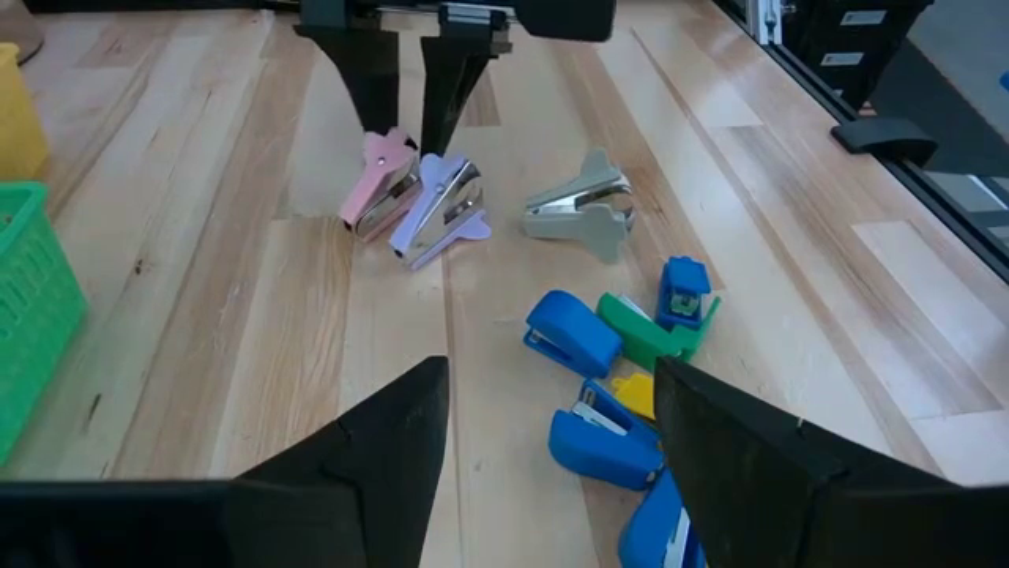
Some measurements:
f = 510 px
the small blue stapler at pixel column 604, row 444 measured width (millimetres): 36
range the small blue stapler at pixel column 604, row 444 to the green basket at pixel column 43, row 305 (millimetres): 217
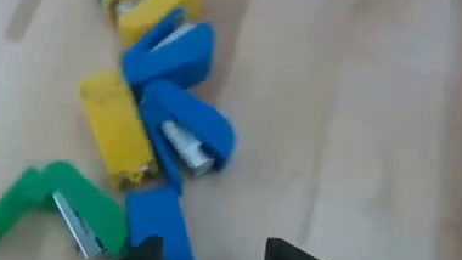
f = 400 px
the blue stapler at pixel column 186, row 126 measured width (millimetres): 25
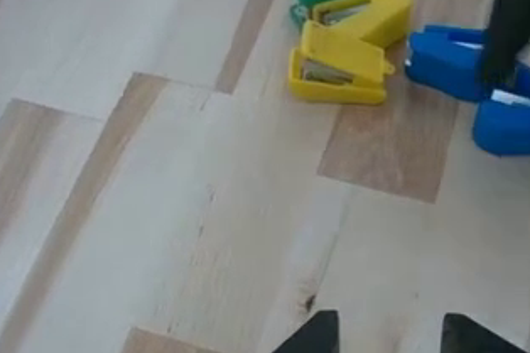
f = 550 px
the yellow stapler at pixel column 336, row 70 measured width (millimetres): 26
